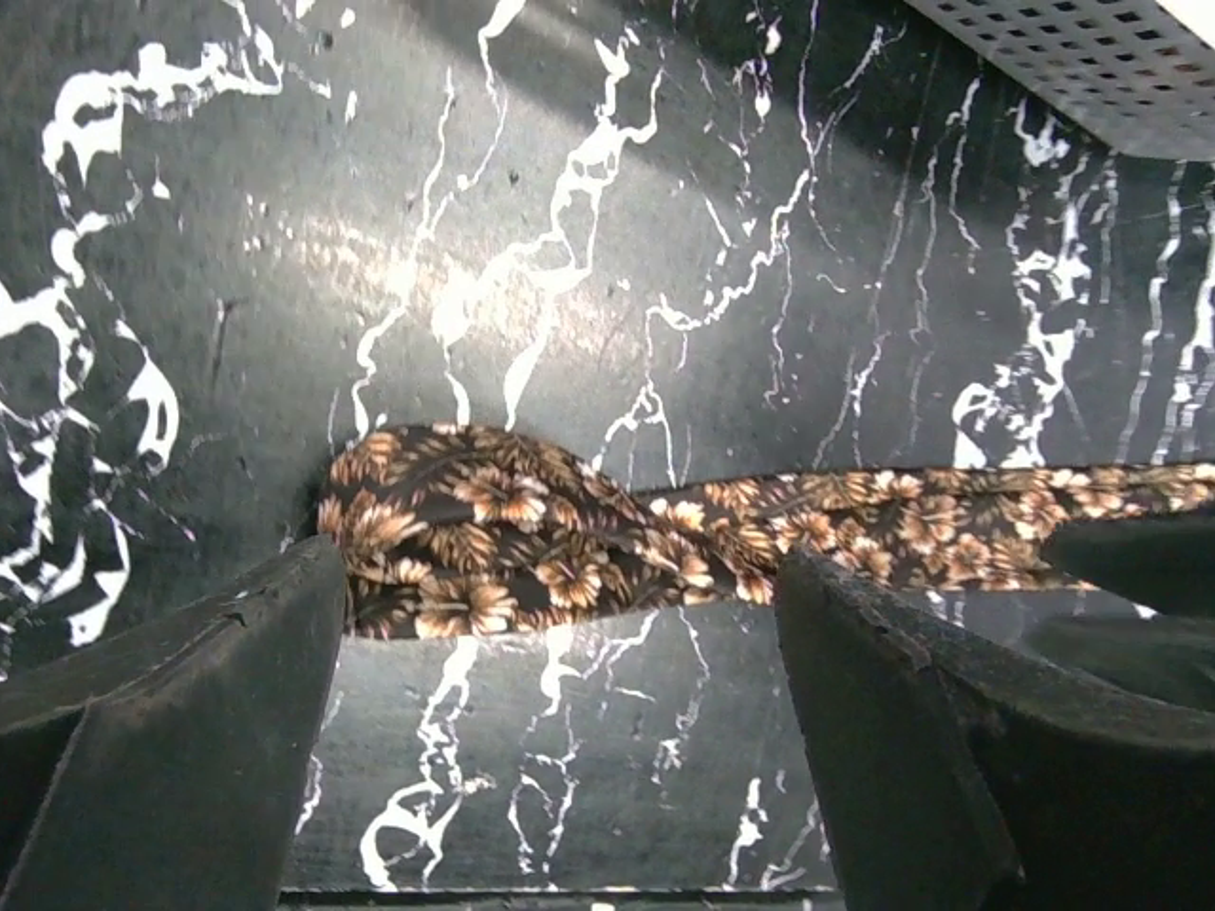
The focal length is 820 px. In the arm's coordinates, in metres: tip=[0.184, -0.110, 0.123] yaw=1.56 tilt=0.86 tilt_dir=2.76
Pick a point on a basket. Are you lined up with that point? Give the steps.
Basket: at (1174, 74)
Going straight down, the gripper lands at: (468, 515)
Offset right in the picture ≈ 0.229 m
Offset up in the picture ≈ 0.131 m
Picture right, in the arm's axes = (cos(yaw), sin(yaw)) = (cos(1.56), sin(1.56)) = (0.011, 1.000)
Picture up, in the arm's axes = (-sin(yaw), cos(yaw)) = (-1.000, 0.011)
Move = offset right * picture right + offset up * picture up = 0.229 * (0.011, 1.000) + 0.131 * (-1.000, 0.011) = (-0.128, 0.230) m
Goal = tip + move = (0.184, -0.110) + (-0.128, 0.230) = (0.056, 0.120) m
Length of the move = sqrt((-0.128)^2 + 0.230^2) = 0.263 m
Lined up (within 0.02 m)? 0.263 >= 0.02, so no
